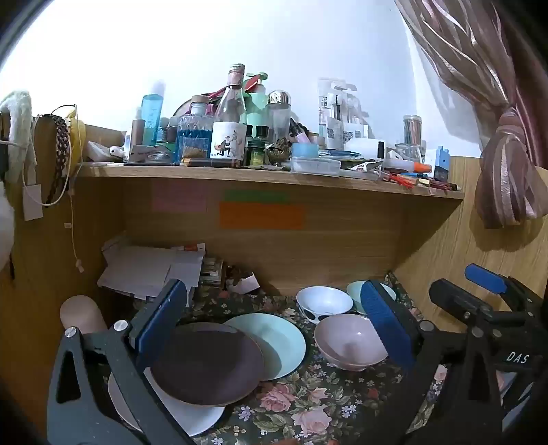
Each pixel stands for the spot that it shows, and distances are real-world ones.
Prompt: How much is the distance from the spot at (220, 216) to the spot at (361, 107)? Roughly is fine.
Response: Approximately 0.47 meters.

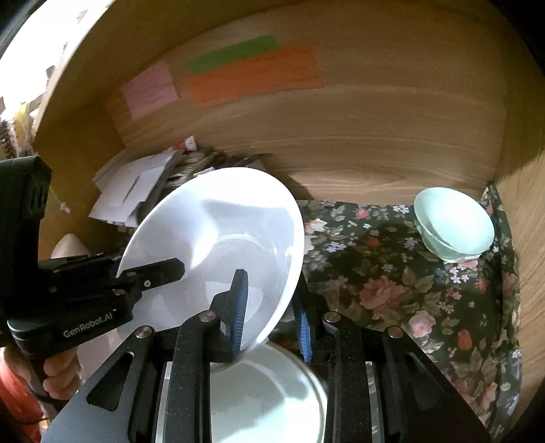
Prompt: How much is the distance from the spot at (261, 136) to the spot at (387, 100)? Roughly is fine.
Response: Approximately 0.20 meters.

